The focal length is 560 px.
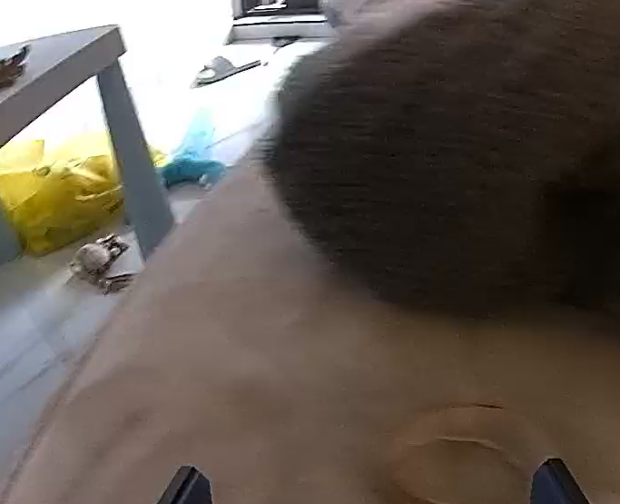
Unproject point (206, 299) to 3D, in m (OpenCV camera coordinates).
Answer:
(-0.048, 0.021, 0.255)

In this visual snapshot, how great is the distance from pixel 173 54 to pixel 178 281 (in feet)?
5.87

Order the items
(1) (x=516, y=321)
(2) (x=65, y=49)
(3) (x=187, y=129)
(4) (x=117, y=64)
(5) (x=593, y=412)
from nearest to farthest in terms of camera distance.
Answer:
(5) (x=593, y=412), (1) (x=516, y=321), (2) (x=65, y=49), (4) (x=117, y=64), (3) (x=187, y=129)

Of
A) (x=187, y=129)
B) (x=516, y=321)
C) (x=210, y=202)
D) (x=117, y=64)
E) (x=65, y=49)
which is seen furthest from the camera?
(x=187, y=129)

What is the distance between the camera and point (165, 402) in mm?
207

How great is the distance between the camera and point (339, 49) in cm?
19.2

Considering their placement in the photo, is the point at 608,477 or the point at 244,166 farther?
the point at 244,166

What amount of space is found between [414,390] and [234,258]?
119 millimetres

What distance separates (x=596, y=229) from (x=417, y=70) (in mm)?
87

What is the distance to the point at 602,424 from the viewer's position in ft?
0.60

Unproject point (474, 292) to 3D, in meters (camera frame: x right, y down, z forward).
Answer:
(0.064, 0.015, 0.210)

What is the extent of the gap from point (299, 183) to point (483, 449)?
115 mm

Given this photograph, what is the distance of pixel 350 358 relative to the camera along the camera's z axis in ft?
0.71

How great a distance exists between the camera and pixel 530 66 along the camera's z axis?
6.32 inches

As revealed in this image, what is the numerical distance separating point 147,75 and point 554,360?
5.795 feet

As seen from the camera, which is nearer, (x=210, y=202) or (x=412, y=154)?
(x=412, y=154)

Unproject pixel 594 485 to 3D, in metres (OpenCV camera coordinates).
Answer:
(0.098, 0.080, 0.163)

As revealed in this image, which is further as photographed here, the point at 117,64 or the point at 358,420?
the point at 117,64

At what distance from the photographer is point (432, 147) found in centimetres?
17.3

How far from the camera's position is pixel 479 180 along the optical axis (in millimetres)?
170

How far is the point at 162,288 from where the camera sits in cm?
27.2

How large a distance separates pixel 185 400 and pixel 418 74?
14.5 cm

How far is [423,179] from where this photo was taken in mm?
178
